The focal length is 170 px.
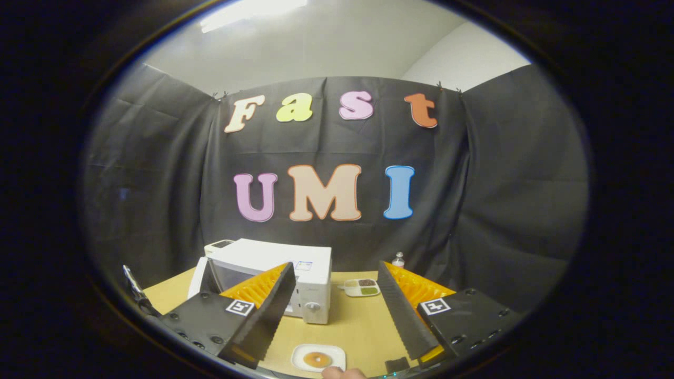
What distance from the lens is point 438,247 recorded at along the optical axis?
797mm

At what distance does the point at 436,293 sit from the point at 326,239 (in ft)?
2.554

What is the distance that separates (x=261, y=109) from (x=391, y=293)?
1.095 metres

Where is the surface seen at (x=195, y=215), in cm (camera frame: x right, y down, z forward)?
(-93.8, 16.3, 81.0)

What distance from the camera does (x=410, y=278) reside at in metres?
0.105

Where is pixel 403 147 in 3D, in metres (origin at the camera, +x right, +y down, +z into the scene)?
(0.330, -0.264, 0.792)

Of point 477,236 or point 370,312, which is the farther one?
point 477,236

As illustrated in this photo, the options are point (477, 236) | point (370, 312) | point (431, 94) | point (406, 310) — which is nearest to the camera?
point (406, 310)

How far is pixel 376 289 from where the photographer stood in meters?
0.613

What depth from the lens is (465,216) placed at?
718 millimetres

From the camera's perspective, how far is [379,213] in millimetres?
811

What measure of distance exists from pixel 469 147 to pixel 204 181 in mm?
1615

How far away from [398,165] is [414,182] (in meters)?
0.130

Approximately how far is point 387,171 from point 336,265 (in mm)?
610

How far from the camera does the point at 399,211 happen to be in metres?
0.807

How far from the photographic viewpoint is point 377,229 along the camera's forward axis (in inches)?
32.08

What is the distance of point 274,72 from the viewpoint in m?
1.086

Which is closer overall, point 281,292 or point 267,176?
point 281,292

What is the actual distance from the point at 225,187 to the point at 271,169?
327 millimetres

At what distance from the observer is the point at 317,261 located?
0.492 metres

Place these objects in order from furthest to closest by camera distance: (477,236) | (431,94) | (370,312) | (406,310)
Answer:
1. (431,94)
2. (477,236)
3. (370,312)
4. (406,310)

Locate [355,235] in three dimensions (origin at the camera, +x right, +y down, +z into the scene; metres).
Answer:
(0.086, 0.241, 0.819)
